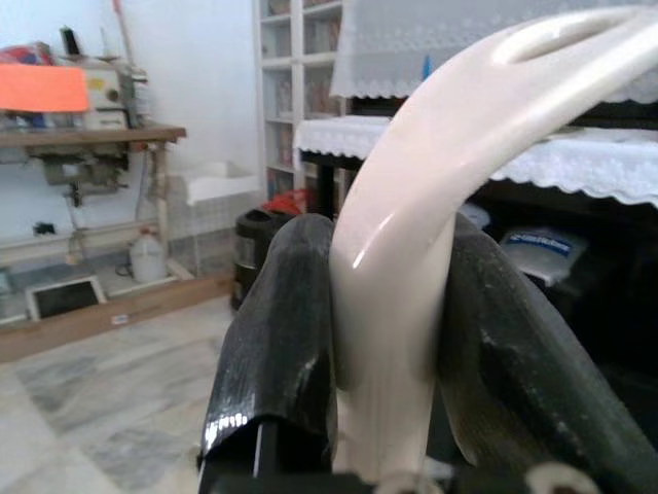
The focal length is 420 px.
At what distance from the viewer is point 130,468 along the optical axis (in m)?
0.98

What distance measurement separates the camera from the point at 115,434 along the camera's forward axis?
3.530ft

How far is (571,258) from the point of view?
97.0cm

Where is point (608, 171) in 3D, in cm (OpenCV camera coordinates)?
(59.8, -14.8, 89.5)

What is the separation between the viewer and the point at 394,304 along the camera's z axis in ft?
0.21

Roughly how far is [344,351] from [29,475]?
1.25 m

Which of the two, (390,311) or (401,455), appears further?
(401,455)

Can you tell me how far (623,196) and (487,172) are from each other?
1023 mm

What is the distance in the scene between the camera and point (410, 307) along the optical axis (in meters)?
0.07

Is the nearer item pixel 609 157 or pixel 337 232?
pixel 337 232

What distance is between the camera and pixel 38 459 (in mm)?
1003

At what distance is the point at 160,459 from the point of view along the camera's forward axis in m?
1.01

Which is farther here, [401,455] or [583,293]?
[583,293]

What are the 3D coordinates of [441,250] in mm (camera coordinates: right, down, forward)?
(17, 2, 62)

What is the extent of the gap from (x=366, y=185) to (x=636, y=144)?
105.5cm

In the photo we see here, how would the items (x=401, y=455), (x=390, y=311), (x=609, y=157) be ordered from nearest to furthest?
(x=390, y=311) < (x=401, y=455) < (x=609, y=157)

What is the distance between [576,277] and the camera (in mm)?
939

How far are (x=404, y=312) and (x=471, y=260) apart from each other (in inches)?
0.55

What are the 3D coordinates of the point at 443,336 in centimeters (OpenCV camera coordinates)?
(1.9, 1.6, 7.0)

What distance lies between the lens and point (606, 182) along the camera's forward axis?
0.90 metres

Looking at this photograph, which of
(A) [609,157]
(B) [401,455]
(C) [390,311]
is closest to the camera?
(C) [390,311]
